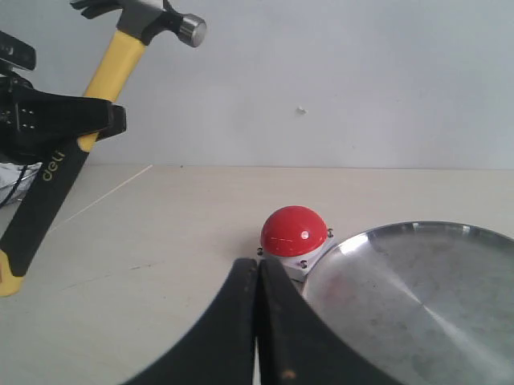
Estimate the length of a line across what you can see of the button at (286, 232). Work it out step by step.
Actual span: about 8.7 cm
Endpoints: (270, 217), (316, 261)
Span in the image = sqrt((316 - 270)^2 + (261 - 217)^2) = 64 px
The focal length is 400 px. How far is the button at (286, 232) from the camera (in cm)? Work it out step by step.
Distance = focal length * actual span / span in the image = 400 * 8.7 / 64 = 54.4 cm
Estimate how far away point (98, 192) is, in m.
1.028
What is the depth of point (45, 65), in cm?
111.3
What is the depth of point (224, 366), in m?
0.065
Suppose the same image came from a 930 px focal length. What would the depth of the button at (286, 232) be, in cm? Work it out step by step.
Distance = focal length * actual span / span in the image = 930 * 8.7 / 64 = 126.4 cm
